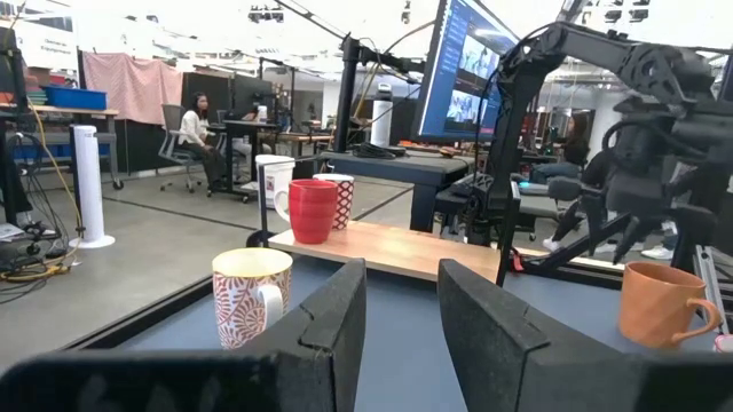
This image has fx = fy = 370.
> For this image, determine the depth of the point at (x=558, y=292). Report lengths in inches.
25.5
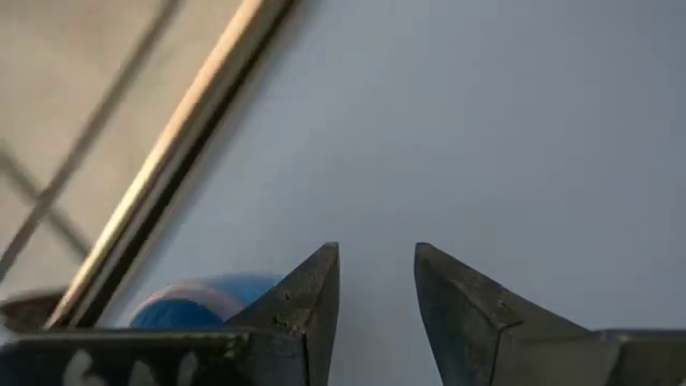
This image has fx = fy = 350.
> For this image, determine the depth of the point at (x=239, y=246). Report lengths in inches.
10.5
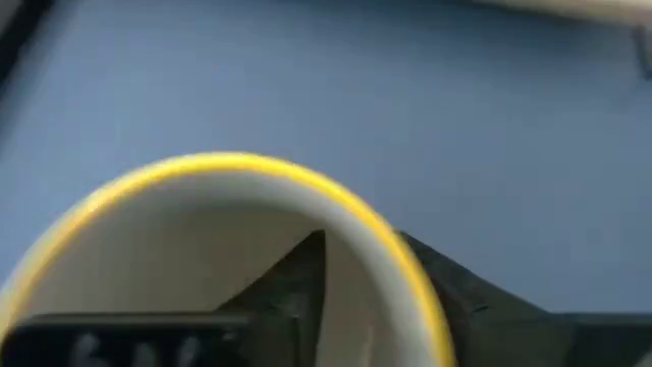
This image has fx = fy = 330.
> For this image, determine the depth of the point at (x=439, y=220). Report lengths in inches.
7.1
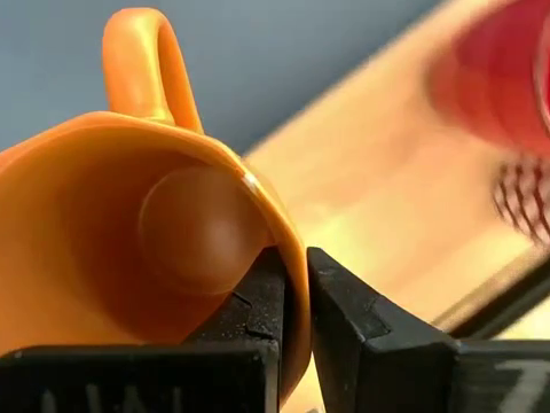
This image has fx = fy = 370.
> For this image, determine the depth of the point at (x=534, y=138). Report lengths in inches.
7.1
